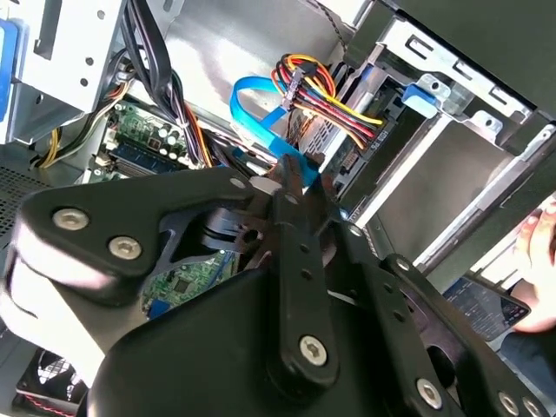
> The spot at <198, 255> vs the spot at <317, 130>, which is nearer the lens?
The spot at <198, 255>, by the look of it.
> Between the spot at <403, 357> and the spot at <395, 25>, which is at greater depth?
The spot at <395, 25> sits farther back.
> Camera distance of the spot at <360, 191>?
The spot at <360, 191> sits about 19 centimeters away.
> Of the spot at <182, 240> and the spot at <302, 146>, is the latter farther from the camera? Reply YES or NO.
YES
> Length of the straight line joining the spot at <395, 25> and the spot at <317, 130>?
About 10 centimeters apart.
